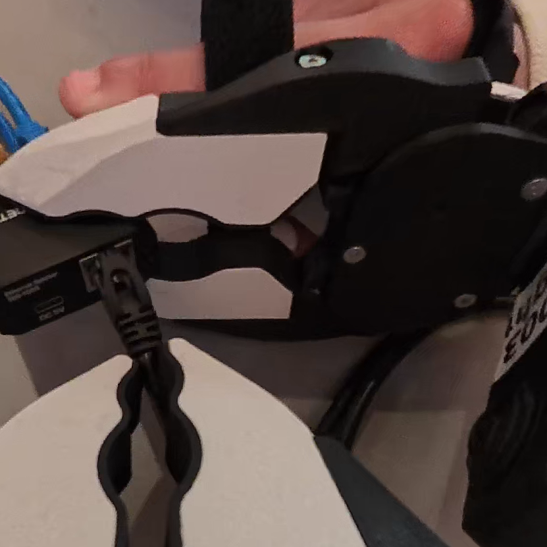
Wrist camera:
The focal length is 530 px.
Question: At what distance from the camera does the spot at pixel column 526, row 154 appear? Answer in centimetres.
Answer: 14.5 centimetres

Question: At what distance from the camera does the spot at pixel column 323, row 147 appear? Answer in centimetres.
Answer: 14.2 centimetres

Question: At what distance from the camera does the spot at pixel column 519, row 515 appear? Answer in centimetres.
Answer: 10.8 centimetres

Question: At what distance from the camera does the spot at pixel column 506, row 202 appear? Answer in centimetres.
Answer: 15.5 centimetres

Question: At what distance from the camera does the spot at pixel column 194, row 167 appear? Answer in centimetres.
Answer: 14.1 centimetres

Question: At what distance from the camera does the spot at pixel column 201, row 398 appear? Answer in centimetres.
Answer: 10.1 centimetres

